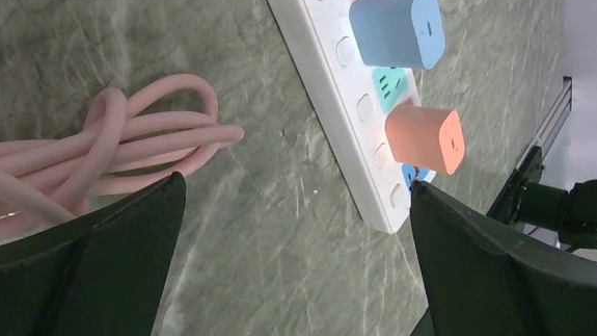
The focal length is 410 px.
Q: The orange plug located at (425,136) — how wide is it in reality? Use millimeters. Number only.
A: 53
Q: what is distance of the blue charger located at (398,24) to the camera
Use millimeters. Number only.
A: 218
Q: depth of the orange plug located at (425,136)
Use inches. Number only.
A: 10.4
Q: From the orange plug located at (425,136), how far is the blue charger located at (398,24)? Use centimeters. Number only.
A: 8.0
